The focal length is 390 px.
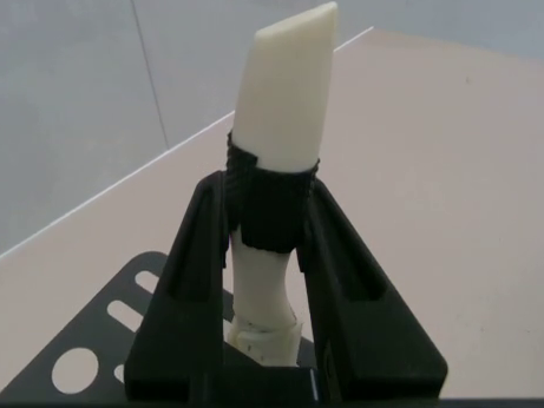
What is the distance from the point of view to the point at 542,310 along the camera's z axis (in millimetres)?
339

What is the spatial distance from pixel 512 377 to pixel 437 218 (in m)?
0.155

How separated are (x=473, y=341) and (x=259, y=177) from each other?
0.993 ft

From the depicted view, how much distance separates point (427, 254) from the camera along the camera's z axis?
1.223 ft

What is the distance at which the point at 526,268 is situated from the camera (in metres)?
0.369

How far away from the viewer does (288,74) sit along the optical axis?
0.252ft

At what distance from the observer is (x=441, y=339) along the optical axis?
0.314 meters

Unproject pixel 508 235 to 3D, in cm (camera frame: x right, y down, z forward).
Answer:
(22.6, 3.1, 39.4)

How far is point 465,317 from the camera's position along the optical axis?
0.330 m

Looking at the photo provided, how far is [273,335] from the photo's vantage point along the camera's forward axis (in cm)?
12.4

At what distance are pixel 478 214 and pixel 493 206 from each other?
0.071ft

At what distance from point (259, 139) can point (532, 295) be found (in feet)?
1.181

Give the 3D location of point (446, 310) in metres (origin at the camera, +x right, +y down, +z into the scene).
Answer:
(0.144, 0.089, 0.333)

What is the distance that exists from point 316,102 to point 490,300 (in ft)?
1.089

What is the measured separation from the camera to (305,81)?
78mm

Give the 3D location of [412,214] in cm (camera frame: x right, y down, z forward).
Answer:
(14.1, 1.1, 40.6)

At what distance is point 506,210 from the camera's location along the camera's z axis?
41.6 cm
